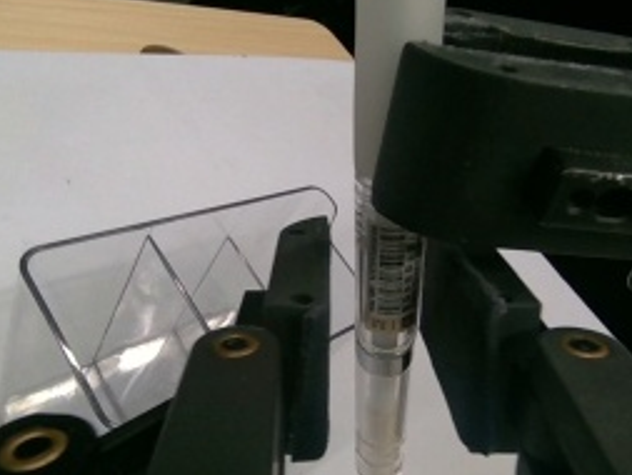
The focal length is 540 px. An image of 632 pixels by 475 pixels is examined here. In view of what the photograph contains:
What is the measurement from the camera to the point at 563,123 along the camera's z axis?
0.064m

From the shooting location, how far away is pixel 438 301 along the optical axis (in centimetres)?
9.3

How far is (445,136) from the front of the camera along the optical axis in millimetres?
67

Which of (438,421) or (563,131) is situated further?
(438,421)

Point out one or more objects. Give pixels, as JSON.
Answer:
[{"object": "clear plastic holder", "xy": [148, 298]}]

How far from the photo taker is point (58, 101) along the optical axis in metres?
0.341

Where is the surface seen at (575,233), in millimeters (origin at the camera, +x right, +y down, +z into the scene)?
(36, -1, 73)

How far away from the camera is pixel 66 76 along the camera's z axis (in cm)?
35.6

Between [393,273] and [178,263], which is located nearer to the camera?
[393,273]

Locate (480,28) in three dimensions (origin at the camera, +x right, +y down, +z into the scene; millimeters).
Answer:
(27, -34, 88)

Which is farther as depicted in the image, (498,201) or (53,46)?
(53,46)

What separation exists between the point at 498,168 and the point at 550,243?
0.015m

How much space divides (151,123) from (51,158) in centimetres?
7.5

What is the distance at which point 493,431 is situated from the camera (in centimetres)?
7.6

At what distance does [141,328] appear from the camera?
0.249m

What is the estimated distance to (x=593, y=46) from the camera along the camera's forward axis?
0.097 m

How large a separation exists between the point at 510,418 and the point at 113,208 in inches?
10.97
